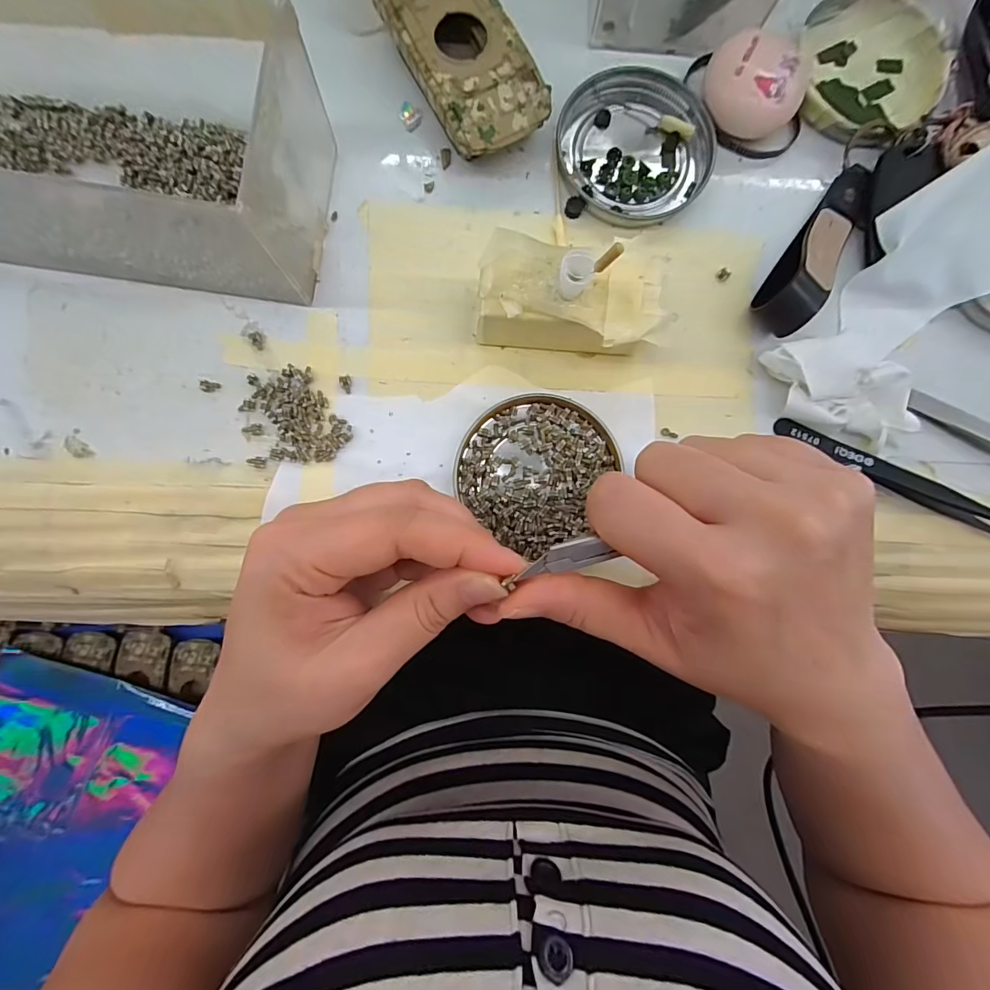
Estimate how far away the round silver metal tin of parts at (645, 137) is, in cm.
23.2
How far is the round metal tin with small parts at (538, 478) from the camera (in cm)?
21.6
